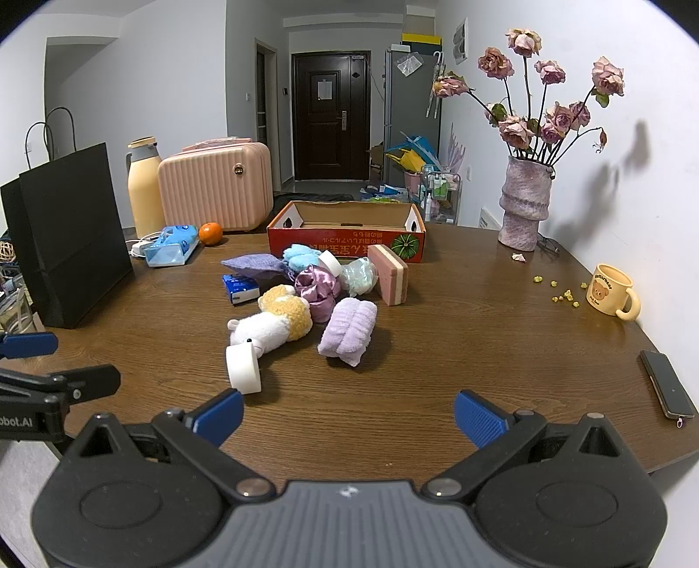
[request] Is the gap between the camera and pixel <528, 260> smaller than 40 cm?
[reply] no
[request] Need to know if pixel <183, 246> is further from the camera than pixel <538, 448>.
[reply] yes
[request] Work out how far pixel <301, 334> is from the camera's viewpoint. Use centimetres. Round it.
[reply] about 45 cm
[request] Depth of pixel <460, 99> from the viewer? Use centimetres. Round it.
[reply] about 198 cm
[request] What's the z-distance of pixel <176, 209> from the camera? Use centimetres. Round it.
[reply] about 78 cm
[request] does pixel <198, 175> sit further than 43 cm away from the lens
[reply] yes
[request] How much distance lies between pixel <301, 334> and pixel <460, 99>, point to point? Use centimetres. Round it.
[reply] about 244 cm
